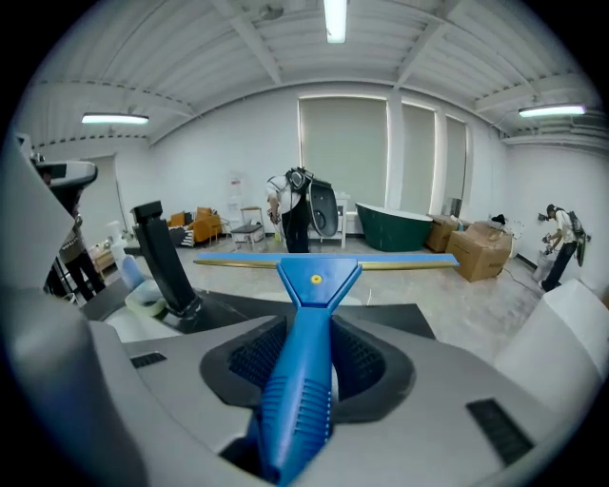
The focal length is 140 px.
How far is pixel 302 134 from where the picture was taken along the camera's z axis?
251.6cm

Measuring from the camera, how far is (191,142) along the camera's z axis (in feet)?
8.691

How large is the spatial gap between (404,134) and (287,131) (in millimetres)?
2411

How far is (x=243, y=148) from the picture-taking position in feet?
8.814

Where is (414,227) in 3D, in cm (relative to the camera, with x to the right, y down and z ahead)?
(175.1, -25.9, 198.5)

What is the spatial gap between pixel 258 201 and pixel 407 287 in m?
3.183

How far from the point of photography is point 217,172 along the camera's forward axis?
293.0 cm

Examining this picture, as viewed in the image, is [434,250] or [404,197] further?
[404,197]

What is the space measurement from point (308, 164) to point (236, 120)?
196.9 centimetres

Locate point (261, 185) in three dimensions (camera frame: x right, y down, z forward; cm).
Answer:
(-97.4, -130.1, 297.3)

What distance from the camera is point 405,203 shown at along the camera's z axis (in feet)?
8.916

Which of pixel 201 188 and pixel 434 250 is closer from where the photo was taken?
pixel 434 250

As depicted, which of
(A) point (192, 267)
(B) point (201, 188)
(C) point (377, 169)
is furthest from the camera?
(B) point (201, 188)

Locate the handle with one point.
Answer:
(303, 381)

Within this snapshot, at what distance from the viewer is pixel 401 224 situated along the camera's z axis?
200.2 cm

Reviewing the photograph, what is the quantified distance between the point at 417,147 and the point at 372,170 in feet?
3.786

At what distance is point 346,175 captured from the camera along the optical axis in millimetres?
2738

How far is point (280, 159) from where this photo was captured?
8.945 ft
